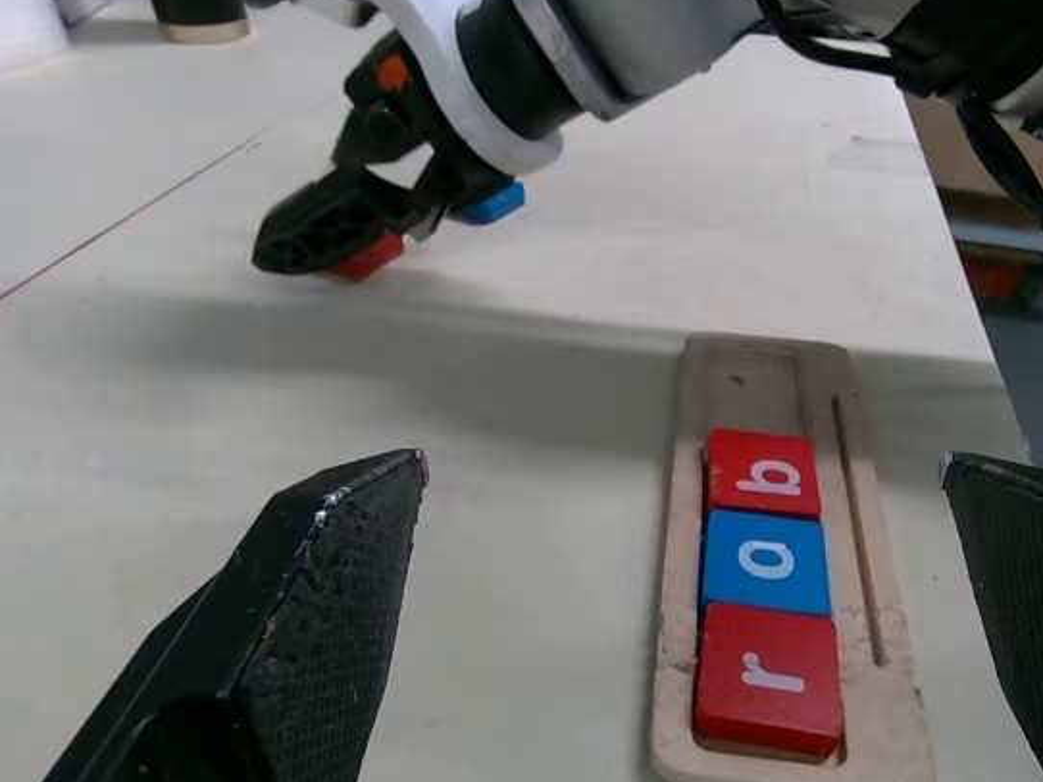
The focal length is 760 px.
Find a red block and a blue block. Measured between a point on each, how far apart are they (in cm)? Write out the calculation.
Red block: at (766, 680), depth ≈ 16.8 cm
Blue block: at (763, 563), depth ≈ 19.5 cm
Difference in the image plane ≈ 2.2 cm
Depth difference = 19.5 - 16.8 = 2.7 cm
Distance = √(difference in the image plane² + depth difference²) = √(2.2² + 2.7²) = 3.5 cm
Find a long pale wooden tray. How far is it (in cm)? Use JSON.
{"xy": [763, 386], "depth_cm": 26.7}
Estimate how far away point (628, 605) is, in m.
0.195
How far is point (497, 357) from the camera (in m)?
0.277
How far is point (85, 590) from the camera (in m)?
0.190
